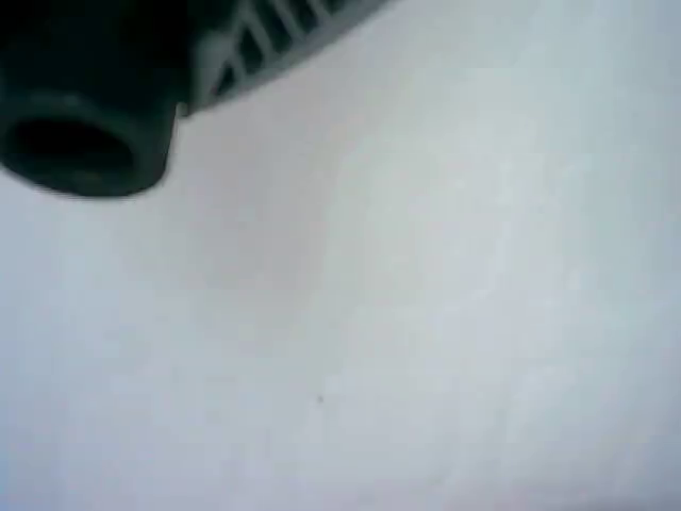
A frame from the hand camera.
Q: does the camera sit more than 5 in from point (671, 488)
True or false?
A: true
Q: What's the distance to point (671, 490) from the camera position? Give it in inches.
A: 8.0 in
